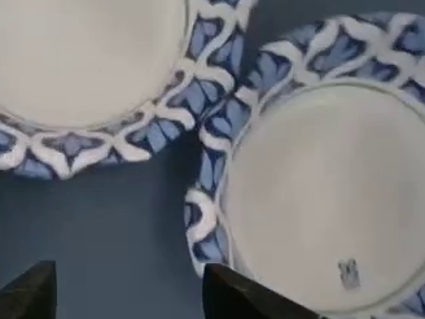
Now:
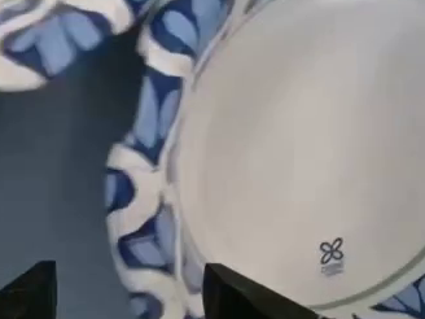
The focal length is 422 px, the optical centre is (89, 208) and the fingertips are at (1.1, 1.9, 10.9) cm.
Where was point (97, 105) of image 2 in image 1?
[175, 170]
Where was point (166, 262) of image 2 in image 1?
[223, 260]
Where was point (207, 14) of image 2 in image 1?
[236, 118]
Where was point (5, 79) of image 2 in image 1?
[131, 155]
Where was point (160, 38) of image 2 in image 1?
[210, 131]
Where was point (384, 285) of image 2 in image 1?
[393, 294]
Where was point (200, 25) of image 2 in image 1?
[232, 123]
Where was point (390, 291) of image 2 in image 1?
[398, 298]
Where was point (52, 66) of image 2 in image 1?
[155, 148]
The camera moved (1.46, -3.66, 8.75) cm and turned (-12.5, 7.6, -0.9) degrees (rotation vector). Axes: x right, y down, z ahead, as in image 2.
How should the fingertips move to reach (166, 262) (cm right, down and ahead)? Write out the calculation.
Same point in image 1: (223, 260)
Lens distortion: small
With the camera's turn undone = (223, 260) rotated by (12.5, -7.6, 0.9) degrees = (163, 169)
Disparity in y = 169 - 262 = -93 px
Pixels from centre = 169 - 208 = -39 px
Depth = (focal length * move down - pixels from centre * move ahead) / disparity = (422 * (-3.66) - (-39) * 8.75) / (-93) = (-1544.52 - (-341.25)) / (-93) = -1203.27 / (-93) = 12.9 cm
Right of the camera = (x - centre x) * depth / focal length = (166 - 89) * 12.9 / 422 = 2.4 cm
Down from the camera = (y - centre y) * depth / focal length = (262 - 208) * 12.9 / 422 = 1.7 cm
From the fingertips = (right, down, depth) - fingertips = (2.4, 1.7, 12.9) - (1.1, 1.9, 10.9) = (1.3, -0.2, 2.0) cm
Would the fingertips close on that exact spot? no
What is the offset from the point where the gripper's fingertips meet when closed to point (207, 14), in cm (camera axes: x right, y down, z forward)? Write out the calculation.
Same point in image 1: (236, 118)
Lens distortion: small
With the camera's turn undone = (236, 118) rotated by (12.5, -7.6, 0.9) degrees = (186, 23)
Disparity in x = 186 - 207 = -21 px
Pixels from centre = 186 - 89 = 97 px
Depth = (focal length * move right - pixels from centre * move ahead) / disparity = (422 * 1.46 - 97 * 8.75) / (-21) = (616.12 - 848.75) / (-21) = -232.63 / (-21) = 11.1 cm
Right of the camera = (x - centre x) * depth / focal length = (207 - 89) * 11.1 / 422 = 3.1 cm
Down from the camera = (y - centre y) * depth / focal length = (14 - 208) * 11.1 / 422 = -5.1 cm
From the fingertips = (right, down, depth) - fingertips = (3.1, -5.1, 11.1) - (1.1, 1.9, 10.9) = (2.0, -7.0, 0.2) cm
Would the fingertips close on that exact spot? no
